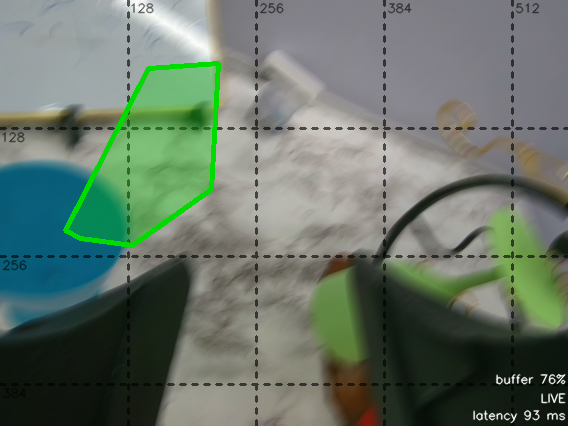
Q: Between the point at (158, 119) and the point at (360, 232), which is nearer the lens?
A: point at (158, 119)
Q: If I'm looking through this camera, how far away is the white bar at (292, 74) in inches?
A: 22.0
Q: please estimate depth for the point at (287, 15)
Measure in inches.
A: 20.0
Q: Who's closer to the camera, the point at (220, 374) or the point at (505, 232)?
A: point at (505, 232)
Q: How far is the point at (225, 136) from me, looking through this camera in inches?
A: 19.3
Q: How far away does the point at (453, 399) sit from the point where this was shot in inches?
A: 2.5
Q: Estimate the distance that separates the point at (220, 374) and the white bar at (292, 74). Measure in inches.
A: 17.6
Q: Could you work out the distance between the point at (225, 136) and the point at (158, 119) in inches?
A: 3.6
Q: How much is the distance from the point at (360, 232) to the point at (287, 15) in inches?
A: 13.5
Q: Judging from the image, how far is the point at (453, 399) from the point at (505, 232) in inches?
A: 7.1
